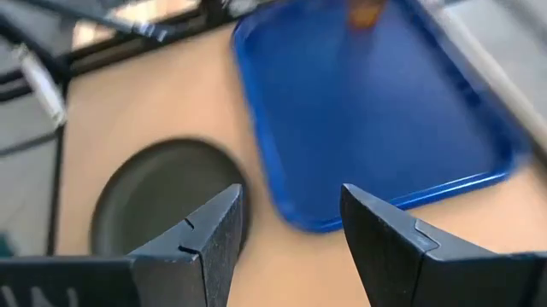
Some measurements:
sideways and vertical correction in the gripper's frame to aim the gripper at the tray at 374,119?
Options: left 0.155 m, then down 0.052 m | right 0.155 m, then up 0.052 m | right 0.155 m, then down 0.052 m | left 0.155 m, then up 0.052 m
right 0.155 m, then down 0.052 m
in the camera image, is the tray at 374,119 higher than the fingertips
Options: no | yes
yes
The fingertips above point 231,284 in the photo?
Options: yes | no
yes
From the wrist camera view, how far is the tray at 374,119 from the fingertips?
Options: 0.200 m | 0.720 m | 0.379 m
0.379 m
